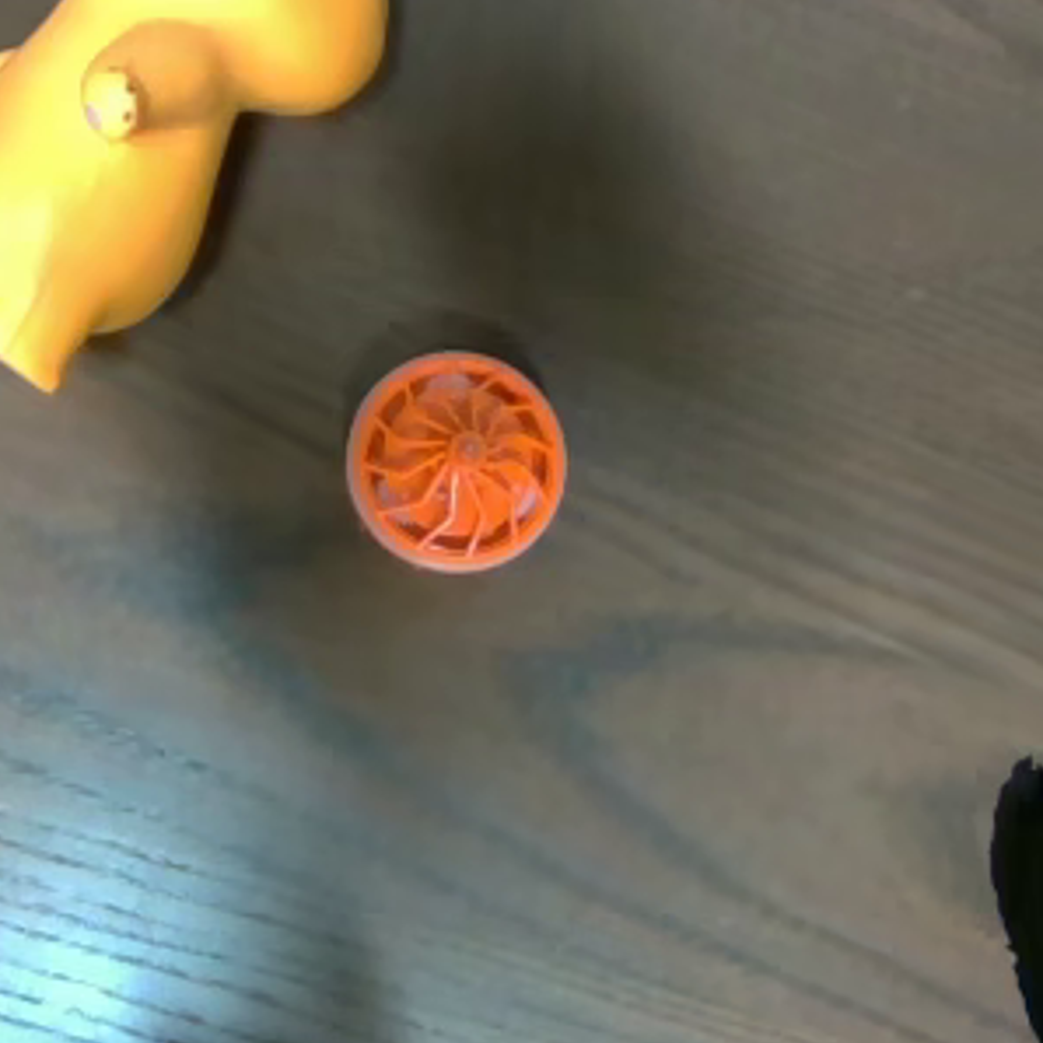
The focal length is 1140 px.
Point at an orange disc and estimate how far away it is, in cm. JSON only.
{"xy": [456, 463], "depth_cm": 25.9}
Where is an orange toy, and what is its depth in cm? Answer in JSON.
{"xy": [29, 211], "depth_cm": 22.4}
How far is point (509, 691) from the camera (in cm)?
28.1
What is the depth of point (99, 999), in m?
0.256
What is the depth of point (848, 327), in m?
0.313
